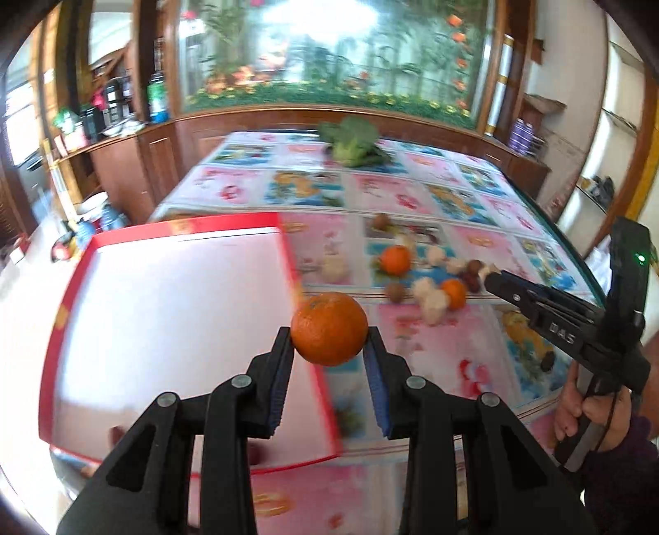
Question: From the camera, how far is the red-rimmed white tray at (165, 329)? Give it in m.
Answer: Roughly 0.19 m.

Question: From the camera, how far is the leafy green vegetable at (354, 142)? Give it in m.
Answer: Roughly 0.43 m.

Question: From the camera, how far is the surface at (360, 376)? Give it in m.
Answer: Roughly 0.19 m.

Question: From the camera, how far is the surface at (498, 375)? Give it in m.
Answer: Roughly 0.18 m.

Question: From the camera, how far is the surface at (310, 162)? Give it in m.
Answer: Roughly 0.46 m.

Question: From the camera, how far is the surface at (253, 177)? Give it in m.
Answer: Roughly 0.40 m.

